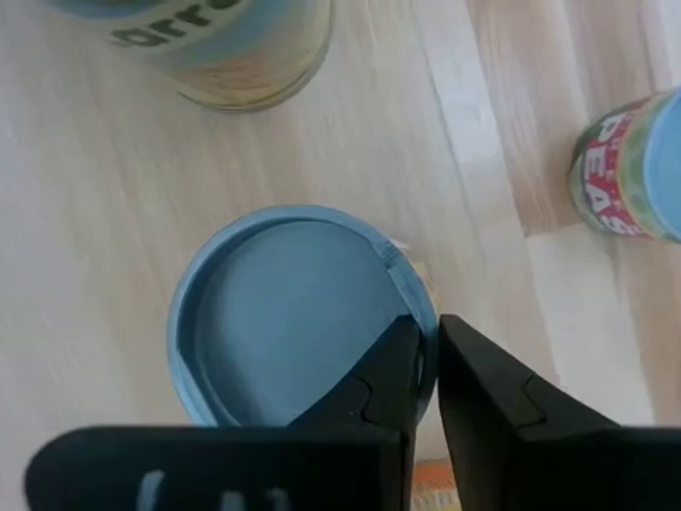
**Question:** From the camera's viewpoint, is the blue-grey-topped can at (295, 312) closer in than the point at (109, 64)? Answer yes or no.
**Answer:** Yes

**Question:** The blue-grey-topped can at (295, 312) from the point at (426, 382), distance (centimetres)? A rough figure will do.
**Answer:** 4 centimetres

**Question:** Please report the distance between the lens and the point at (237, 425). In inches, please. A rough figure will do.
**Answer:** 5 inches

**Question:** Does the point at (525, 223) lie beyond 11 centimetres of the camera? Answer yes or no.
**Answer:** Yes

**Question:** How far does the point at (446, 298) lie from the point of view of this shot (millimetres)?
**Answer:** 173 millimetres

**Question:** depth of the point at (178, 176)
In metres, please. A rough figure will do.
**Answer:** 0.17 metres

